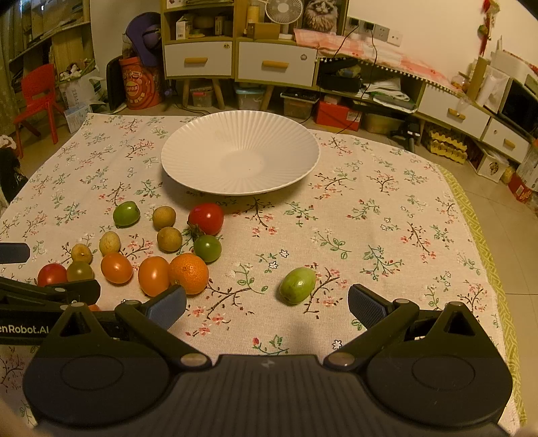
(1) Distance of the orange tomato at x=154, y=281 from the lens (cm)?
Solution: 20.7
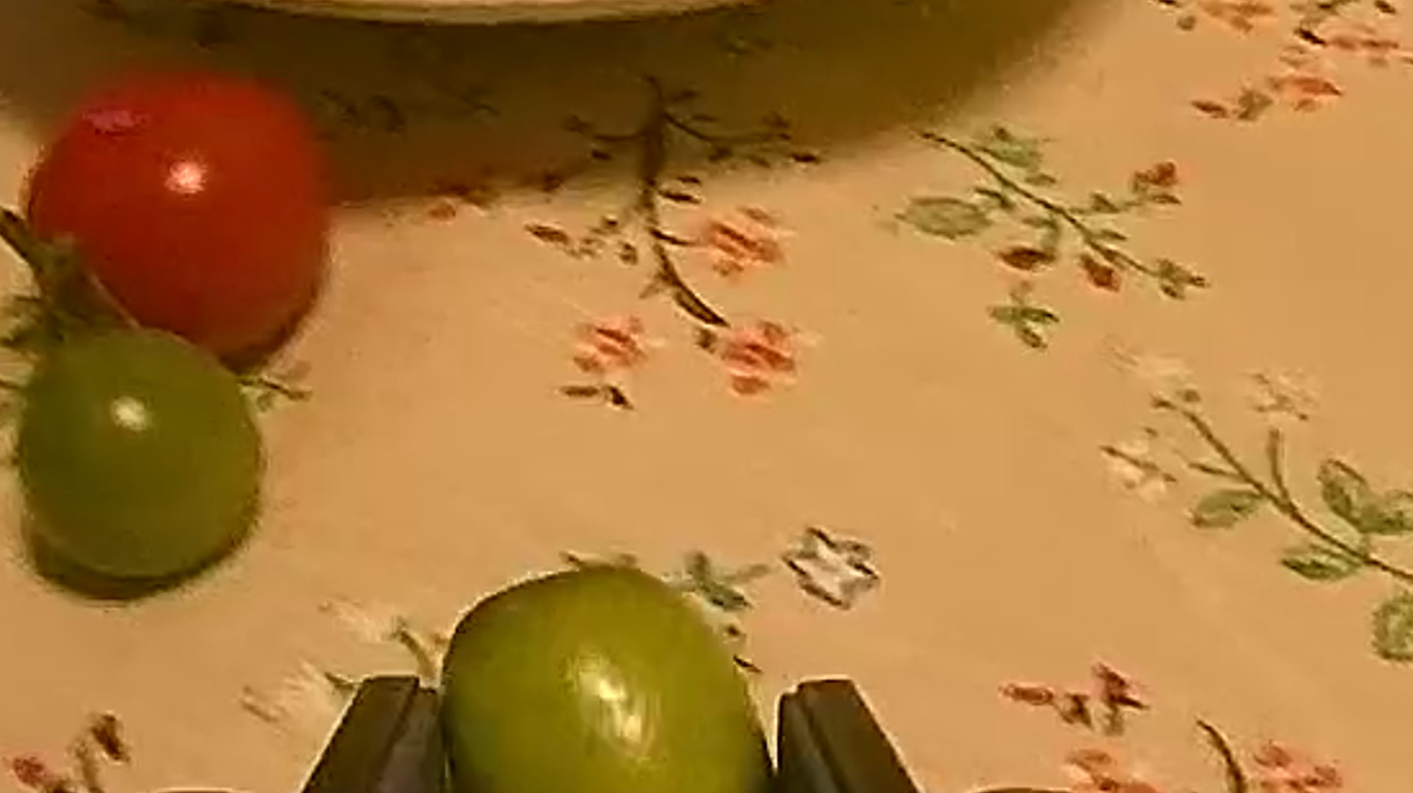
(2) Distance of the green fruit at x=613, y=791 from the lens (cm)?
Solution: 14.0
